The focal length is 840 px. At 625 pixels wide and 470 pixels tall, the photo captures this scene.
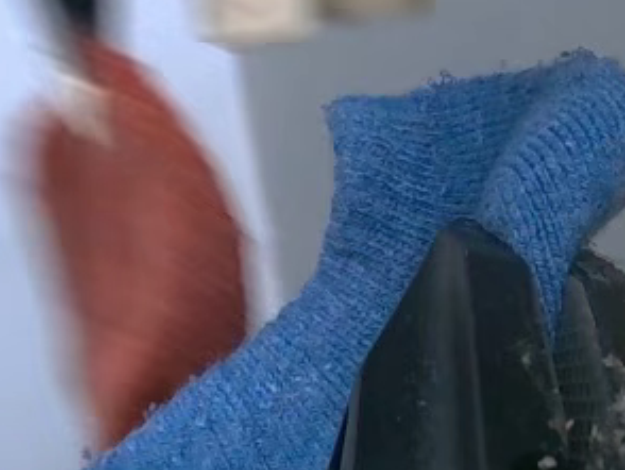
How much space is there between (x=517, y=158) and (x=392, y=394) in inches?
1.37

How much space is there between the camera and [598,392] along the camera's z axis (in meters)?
0.07

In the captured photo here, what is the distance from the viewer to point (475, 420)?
0.06 meters

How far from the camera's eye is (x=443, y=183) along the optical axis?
0.11 m

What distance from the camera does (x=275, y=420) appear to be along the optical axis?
10.2 centimetres

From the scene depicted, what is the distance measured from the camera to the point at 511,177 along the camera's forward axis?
0.292 feet

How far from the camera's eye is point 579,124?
9.4 cm

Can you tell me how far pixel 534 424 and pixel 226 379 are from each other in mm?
52

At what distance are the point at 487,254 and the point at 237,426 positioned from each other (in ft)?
0.14

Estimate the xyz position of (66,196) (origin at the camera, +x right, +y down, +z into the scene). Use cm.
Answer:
(-4.2, -0.7, 15.3)

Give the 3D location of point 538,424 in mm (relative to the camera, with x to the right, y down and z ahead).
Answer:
(17, 14, 61)

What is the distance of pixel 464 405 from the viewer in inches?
2.44

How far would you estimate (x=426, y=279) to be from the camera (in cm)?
7.6

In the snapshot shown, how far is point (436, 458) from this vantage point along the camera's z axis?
0.198 ft

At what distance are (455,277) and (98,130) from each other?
0.298 feet

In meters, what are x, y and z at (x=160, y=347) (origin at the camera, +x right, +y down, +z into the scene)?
(-0.023, 0.017, 0.133)
